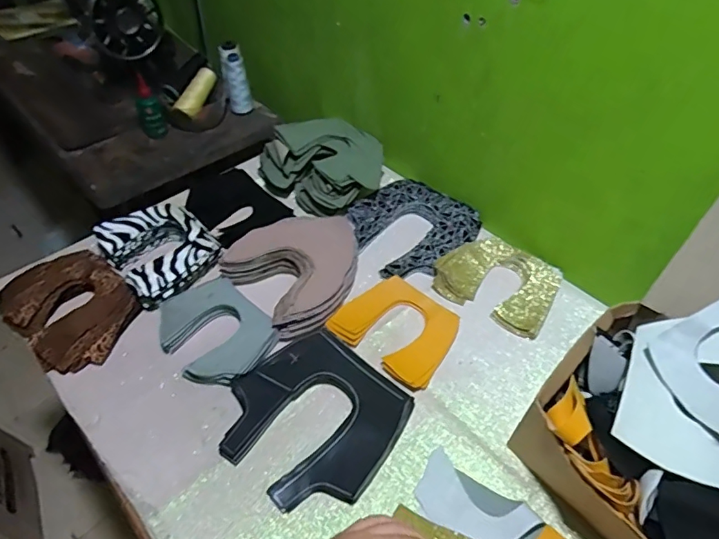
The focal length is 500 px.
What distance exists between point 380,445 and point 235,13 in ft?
2.945

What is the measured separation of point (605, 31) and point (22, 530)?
1329mm

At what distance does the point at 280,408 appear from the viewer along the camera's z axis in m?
0.582

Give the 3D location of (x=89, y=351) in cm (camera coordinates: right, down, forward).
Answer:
(-33.5, 10.1, 62.3)

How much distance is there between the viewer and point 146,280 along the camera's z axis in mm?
659

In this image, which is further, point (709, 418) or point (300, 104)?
point (300, 104)

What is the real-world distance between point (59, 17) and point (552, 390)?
134.0 centimetres

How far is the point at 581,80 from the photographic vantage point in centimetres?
56.4

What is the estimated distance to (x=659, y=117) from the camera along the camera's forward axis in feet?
1.731

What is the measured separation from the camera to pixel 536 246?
72.9cm

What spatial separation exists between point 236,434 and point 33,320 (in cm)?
32.7

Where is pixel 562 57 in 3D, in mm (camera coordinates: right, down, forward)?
(229, -238, 565)

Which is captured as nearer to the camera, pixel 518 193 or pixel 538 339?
pixel 538 339

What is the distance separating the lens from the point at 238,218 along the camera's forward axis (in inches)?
31.71

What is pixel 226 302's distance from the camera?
67.0 cm

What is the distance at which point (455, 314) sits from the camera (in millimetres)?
671

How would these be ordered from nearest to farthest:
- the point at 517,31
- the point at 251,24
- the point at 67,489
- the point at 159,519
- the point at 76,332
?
the point at 159,519
the point at 517,31
the point at 76,332
the point at 251,24
the point at 67,489

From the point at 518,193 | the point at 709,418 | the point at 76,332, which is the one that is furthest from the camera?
the point at 518,193

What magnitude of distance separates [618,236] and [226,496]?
21.13 inches

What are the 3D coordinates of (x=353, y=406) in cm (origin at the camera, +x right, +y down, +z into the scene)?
(-0.7, 15.7, 57.6)

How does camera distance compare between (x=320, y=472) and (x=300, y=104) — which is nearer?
(x=320, y=472)

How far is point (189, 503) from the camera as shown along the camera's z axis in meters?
0.517

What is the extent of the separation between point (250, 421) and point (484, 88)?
50.9 centimetres
